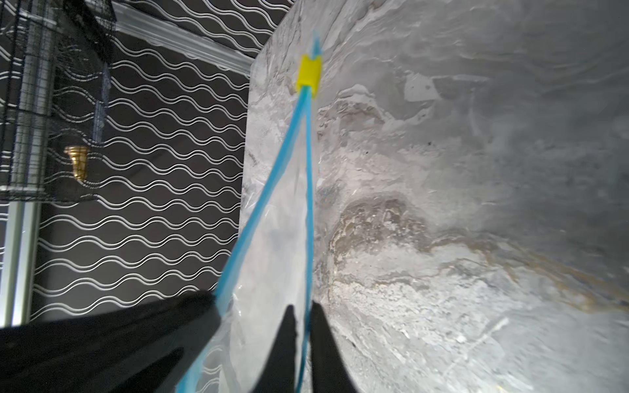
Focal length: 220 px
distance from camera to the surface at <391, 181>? 0.190 m
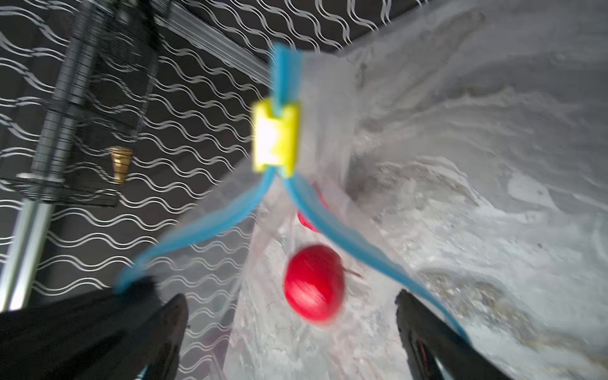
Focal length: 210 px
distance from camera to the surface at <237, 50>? 0.529 m
